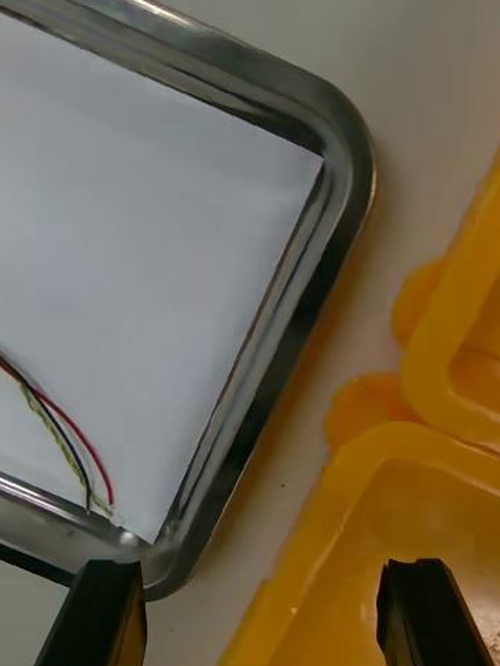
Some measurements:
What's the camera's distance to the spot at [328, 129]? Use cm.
Approximately 19.9 centimetres

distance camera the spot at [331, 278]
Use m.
Approximately 0.213 metres

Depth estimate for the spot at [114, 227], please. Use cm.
Approximately 24.3 centimetres

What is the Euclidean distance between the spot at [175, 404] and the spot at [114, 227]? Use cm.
Approximately 8.9 centimetres

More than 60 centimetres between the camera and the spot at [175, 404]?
No

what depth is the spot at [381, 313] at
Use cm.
Approximately 24.5 centimetres

